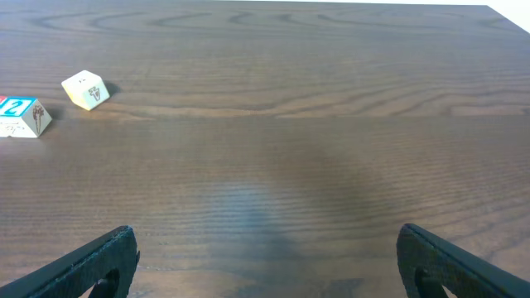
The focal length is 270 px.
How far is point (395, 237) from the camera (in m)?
0.228
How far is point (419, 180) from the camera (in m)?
0.268
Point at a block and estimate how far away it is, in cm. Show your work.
Pixel: (85, 89)
Endpoints: (76, 74), (96, 105)
Span in pixels = √((96 - 76)² + (105 - 74)²) = 37 px
True span ≈ 4.0 cm
Distance = focal length · true span / span in pixels = 270 · 4.0 / 37 = 29.2 cm
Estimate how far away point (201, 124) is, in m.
0.306
